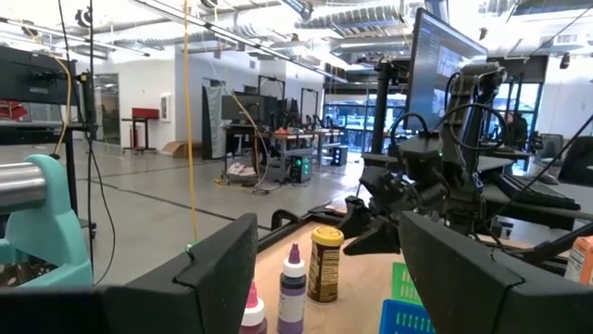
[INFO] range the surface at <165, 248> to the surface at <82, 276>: 100.7 in
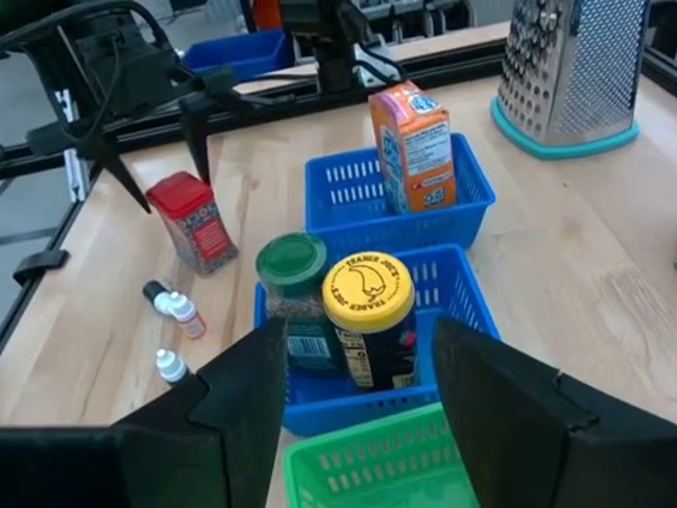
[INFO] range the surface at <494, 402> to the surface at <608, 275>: 13.3 in
